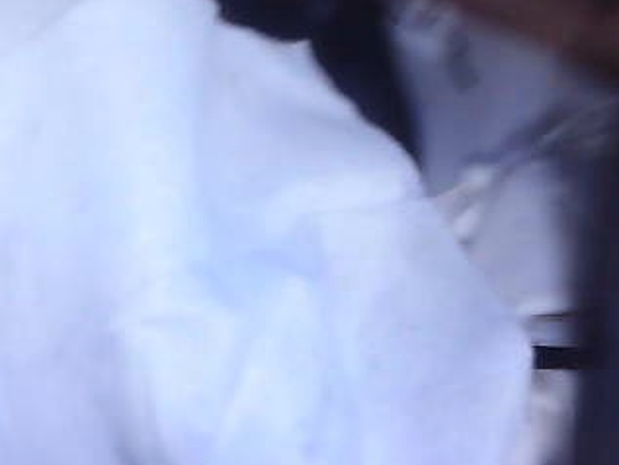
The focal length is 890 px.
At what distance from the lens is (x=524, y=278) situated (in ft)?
1.061

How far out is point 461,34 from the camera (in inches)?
13.73

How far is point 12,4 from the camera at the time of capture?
30.5 cm

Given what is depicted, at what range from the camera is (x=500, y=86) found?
354 mm

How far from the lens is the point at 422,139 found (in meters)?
0.347

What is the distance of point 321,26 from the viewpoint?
32.2 cm

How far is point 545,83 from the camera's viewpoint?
358mm
